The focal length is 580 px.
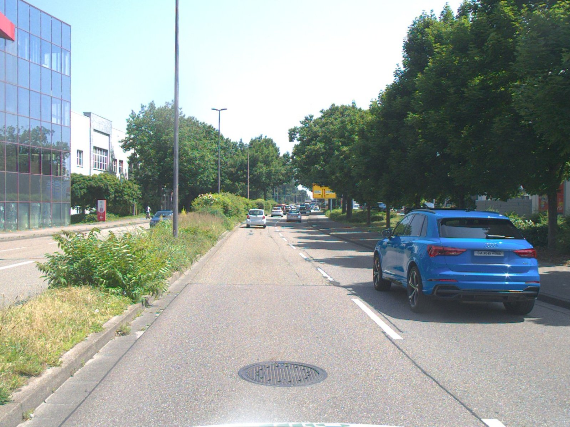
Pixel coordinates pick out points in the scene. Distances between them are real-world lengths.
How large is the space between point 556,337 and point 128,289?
5985 millimetres

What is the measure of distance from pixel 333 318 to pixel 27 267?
10.8m

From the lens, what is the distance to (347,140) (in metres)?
43.6

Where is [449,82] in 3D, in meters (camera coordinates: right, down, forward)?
(5.42, -4.14, 19.05)

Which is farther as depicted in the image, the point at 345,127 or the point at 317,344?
the point at 345,127

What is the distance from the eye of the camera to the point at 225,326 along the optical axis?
302 inches

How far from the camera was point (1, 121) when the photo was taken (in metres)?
44.8

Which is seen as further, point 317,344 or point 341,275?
point 341,275

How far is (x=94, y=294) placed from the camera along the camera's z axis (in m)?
8.21

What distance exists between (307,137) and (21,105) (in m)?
26.4

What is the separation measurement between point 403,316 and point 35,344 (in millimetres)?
5425

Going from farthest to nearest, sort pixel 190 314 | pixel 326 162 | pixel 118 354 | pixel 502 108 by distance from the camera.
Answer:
1. pixel 326 162
2. pixel 502 108
3. pixel 190 314
4. pixel 118 354

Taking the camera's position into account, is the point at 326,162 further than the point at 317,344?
Yes

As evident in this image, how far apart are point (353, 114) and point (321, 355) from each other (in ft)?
152

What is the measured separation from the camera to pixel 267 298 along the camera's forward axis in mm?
10274

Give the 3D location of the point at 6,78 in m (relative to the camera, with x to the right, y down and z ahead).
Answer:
(-22.19, -10.28, 45.34)

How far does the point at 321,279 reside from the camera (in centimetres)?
1377

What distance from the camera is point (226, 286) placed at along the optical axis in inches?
470

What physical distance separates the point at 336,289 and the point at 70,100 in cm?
4867

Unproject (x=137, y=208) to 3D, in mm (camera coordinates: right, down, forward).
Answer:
(-20252, -689, 78622)

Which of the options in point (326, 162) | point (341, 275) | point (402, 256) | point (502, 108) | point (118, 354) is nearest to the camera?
point (118, 354)

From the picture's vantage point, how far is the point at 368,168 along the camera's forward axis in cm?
2923

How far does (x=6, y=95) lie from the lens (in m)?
45.3
